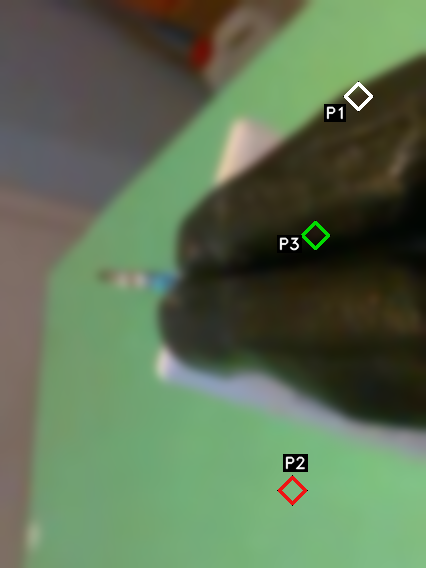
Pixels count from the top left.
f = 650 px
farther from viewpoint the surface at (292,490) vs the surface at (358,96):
surface at (292,490)
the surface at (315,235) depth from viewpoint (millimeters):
66
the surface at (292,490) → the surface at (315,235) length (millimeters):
189
